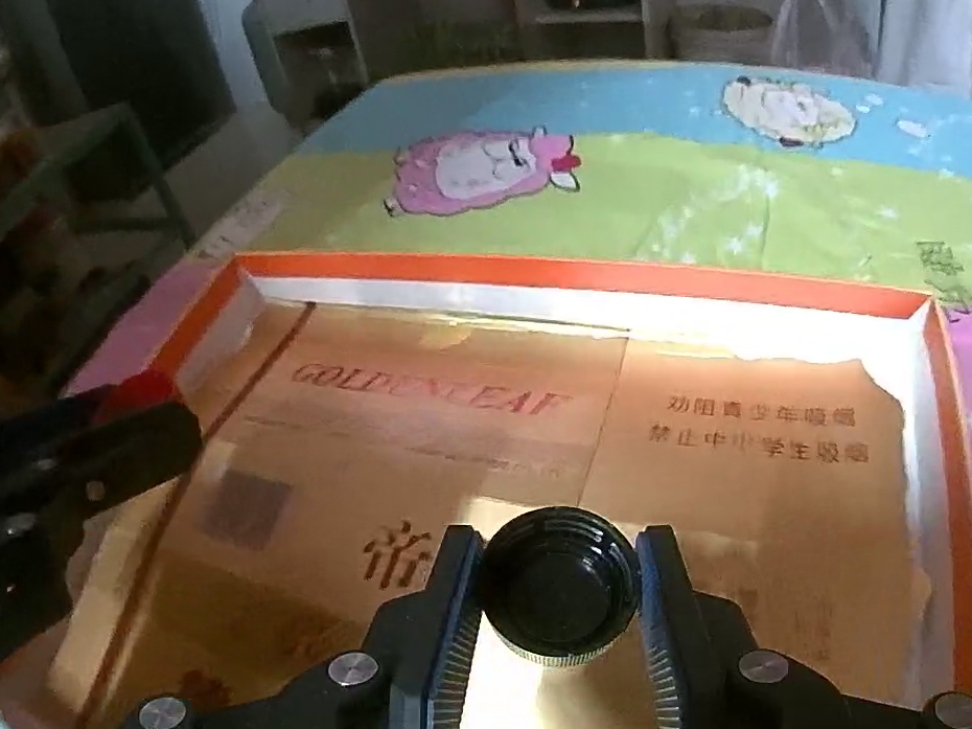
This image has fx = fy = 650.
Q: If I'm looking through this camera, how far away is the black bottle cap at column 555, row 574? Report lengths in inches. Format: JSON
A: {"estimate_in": 4.4}
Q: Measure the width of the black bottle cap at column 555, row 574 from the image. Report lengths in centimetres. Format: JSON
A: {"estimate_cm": 2.9}
